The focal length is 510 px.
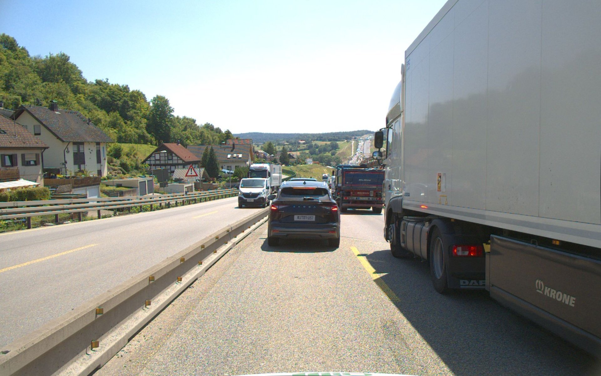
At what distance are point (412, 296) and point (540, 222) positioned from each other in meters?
3.00

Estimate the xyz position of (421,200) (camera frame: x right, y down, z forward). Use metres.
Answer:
(1.94, 0.24, 8.44)

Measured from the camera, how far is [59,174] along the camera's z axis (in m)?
67.1

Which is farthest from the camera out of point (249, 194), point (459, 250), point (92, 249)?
point (249, 194)

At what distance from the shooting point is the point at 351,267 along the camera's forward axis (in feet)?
31.3

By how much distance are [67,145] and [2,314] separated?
73802 mm

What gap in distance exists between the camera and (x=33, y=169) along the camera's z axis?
55.3 m

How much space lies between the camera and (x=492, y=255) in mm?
6512

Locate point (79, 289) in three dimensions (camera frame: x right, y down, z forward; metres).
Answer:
(-3.24, 1.43, 7.25)

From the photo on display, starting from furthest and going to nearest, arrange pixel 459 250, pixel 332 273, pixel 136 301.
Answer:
1. pixel 332 273
2. pixel 459 250
3. pixel 136 301

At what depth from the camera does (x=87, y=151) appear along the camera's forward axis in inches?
3063

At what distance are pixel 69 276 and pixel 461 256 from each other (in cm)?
627

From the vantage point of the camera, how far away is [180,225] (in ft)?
63.0

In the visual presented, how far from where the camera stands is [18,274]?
8541 millimetres

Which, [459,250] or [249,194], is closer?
[459,250]

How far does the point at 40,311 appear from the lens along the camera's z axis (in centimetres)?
615

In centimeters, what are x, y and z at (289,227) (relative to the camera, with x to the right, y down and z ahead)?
(-37, 95, 1168)

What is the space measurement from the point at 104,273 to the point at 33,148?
174 ft

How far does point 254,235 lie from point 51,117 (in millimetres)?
69978

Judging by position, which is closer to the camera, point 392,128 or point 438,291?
point 438,291

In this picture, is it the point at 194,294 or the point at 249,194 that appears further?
the point at 249,194

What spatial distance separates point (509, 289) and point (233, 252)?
7374 millimetres

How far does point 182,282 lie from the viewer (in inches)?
285
